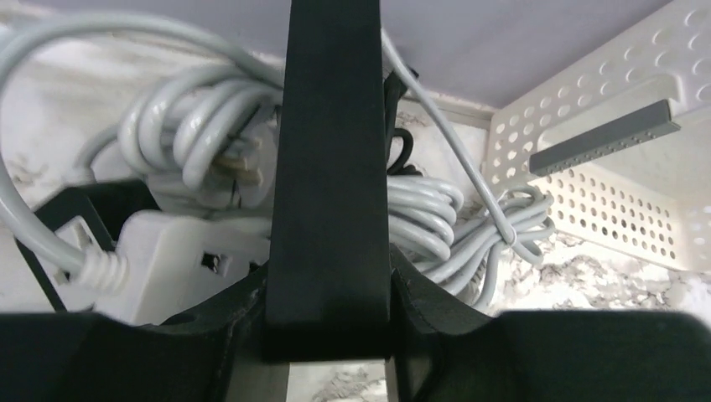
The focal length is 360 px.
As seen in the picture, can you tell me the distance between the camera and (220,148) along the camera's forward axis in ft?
0.446

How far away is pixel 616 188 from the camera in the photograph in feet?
1.221

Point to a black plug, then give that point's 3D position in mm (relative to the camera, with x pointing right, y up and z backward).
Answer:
[329,167], at (-8, 11, -103)

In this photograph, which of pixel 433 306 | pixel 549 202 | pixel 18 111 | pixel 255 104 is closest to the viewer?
pixel 433 306

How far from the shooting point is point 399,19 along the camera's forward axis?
225 mm

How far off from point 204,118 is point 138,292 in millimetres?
62

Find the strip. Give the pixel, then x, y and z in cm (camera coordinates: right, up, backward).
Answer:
[184,260], at (-5.7, -1.8, -11.9)

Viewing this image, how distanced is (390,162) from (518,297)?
0.531 feet

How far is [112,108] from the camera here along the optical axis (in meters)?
0.213

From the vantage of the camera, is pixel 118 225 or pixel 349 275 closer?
pixel 349 275

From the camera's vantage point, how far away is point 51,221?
15.1 cm

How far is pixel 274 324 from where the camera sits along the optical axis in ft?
0.291

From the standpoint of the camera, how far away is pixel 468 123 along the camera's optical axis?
12.46 inches

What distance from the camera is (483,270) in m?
0.282

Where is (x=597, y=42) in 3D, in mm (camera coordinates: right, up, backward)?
(156, 107, -235)

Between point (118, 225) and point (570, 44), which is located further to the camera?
point (570, 44)

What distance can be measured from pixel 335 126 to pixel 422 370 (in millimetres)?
72

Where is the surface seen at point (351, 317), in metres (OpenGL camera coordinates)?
(-0.002, -0.028, -0.089)

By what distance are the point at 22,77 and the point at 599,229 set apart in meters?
0.454
